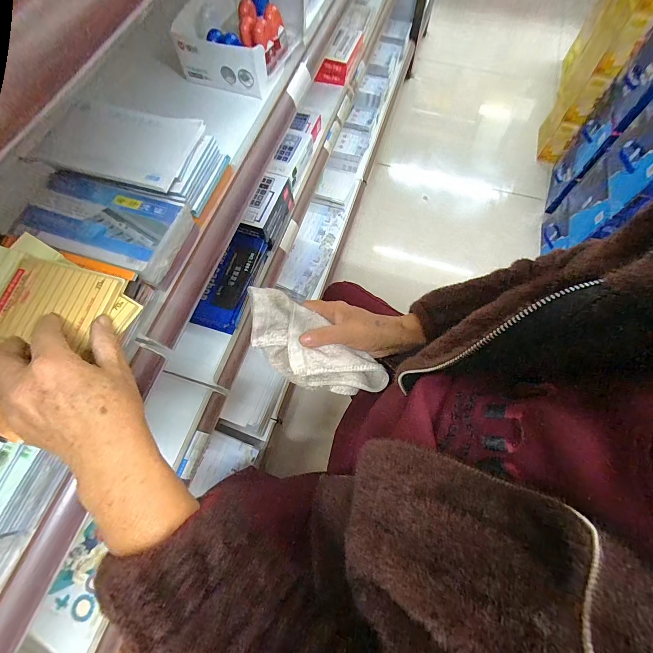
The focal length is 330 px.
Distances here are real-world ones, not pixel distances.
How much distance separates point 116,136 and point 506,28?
100.28 inches

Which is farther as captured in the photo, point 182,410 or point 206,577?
point 182,410

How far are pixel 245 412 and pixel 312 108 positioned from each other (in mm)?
768

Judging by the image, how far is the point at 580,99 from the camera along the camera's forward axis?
1272mm

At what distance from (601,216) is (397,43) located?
1110 millimetres

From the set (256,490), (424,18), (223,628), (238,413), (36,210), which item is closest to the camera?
(223,628)

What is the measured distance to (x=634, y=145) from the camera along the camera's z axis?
93.8cm

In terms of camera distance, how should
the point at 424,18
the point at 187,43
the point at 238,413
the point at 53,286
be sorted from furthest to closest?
1. the point at 424,18
2. the point at 238,413
3. the point at 187,43
4. the point at 53,286

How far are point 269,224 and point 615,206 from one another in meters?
0.966

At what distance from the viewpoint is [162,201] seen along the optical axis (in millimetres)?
376

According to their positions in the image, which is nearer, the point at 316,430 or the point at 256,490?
the point at 256,490

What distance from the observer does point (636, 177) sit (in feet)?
2.914

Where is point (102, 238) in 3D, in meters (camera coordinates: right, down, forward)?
(-0.247, -0.097, 0.362)

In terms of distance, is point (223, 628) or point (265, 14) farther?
point (265, 14)

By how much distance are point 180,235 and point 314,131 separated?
0.619 metres

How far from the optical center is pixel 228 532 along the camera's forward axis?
23.6cm

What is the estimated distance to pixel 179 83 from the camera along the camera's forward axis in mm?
565

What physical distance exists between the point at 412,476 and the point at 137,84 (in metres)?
0.776

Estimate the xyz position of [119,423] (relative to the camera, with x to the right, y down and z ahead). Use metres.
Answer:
(-0.148, 0.069, 0.234)

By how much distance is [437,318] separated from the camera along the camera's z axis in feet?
1.250

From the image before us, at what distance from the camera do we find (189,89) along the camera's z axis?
0.561 metres

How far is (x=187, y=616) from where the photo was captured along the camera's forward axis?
0.205 m

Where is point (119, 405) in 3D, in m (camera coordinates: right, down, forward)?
(-0.153, 0.058, 0.241)
